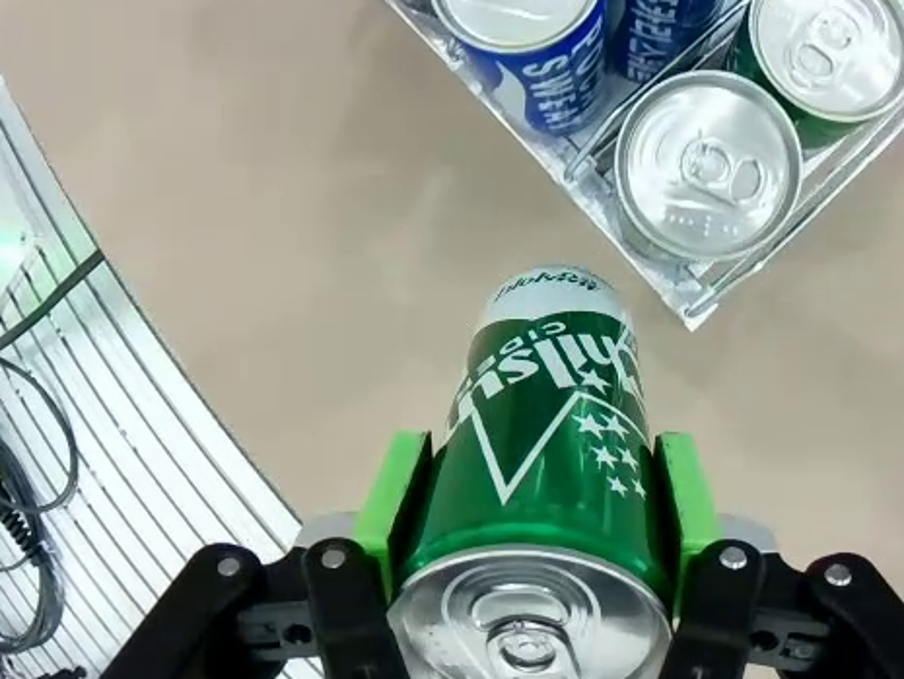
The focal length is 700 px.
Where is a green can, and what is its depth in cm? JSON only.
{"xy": [535, 590], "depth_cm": 9.6}
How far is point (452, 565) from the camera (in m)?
0.096
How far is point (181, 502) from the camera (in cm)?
50.3
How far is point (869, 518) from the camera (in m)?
0.313
